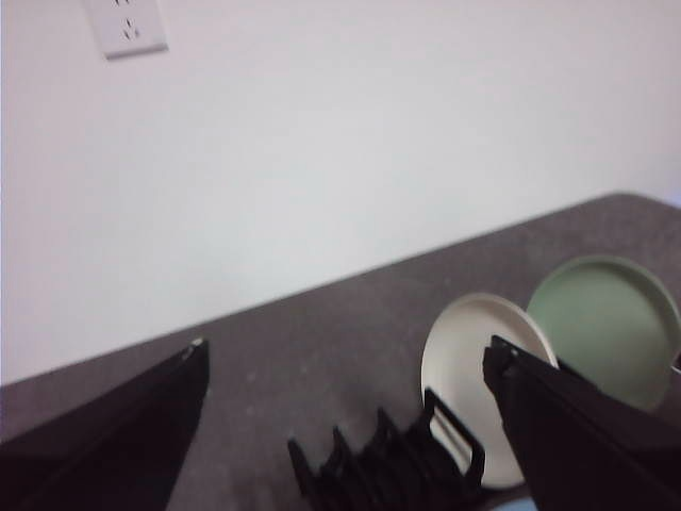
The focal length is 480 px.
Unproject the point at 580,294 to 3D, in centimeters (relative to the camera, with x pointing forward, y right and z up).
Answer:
(60.8, 29.1, -4.8)

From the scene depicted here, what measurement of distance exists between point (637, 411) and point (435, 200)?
913 millimetres

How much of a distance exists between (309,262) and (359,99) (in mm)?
310

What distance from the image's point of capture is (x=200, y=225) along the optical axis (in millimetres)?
813

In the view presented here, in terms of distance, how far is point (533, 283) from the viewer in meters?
0.855

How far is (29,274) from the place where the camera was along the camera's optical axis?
752mm

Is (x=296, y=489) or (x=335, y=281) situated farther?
(x=335, y=281)

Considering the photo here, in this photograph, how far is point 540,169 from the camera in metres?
1.031

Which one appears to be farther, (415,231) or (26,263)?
(415,231)

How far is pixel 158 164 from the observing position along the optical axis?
0.749 metres

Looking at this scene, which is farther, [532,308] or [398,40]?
[398,40]

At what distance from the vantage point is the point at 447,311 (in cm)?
57.1

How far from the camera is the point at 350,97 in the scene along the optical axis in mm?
811

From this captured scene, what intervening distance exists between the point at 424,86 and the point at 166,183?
1.530 ft

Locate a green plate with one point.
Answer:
[607, 324]

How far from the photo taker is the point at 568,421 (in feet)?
0.254

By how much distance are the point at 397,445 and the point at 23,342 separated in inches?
24.85

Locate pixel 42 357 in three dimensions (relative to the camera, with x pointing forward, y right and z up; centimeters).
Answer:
(80.9, -51.0, -16.8)
